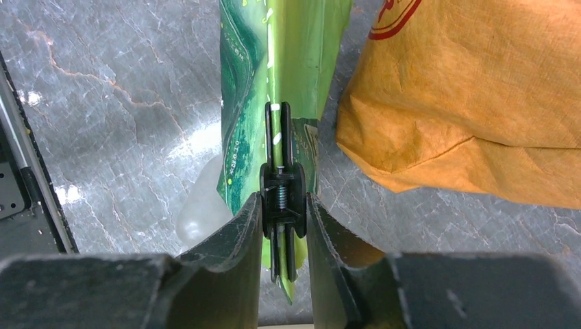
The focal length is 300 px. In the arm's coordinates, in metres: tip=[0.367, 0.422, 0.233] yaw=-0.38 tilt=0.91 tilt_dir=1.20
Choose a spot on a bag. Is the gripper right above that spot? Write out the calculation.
Bag: pixel (460, 107)
Spot straight below the gripper: (285, 200)
Error right in the image: about 0.121 m
Error up in the image: about 0.058 m
Image right, in the arm's axes = (cos(yaw), sin(yaw)) = (cos(-0.38), sin(-0.38)) = (0.929, -0.371)
Image up, in the arm's axes = (-sin(yaw), cos(yaw)) = (0.371, 0.929)
Move = error right * image right + error up * image up = 0.121 * (0.929, -0.371) + 0.058 * (0.371, 0.929) = (0.134, 0.009) m
Goal = tip + move = (0.367, 0.422) + (0.134, 0.009) = (0.501, 0.431) m
Distance to move = sqrt(0.134^2 + 0.009^2) = 0.134 m
Lined up (within 0.02 m)? 0.134 >= 0.02, so no
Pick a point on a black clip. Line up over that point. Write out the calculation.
Black clip: pixel (283, 190)
Spot straight below the gripper: (285, 200)
Error right in the image: about -0.001 m
Error up in the image: about 0.005 m
Image right, in the arm's axes = (cos(yaw), sin(yaw)) = (cos(-0.38), sin(-0.38)) = (0.929, -0.371)
Image up, in the arm's axes = (-sin(yaw), cos(yaw)) = (0.371, 0.929)
Move = error right * image right + error up * image up = -0.001 * (0.929, -0.371) + 0.005 * (0.371, 0.929) = (0.001, 0.005) m
Goal = tip + move = (0.367, 0.422) + (0.001, 0.005) = (0.368, 0.427) m
Distance to move = sqrt(0.001^2 + 0.005^2) = 0.005 m
Lined up already (within 0.02 m)? 0.005 < 0.02, so yes
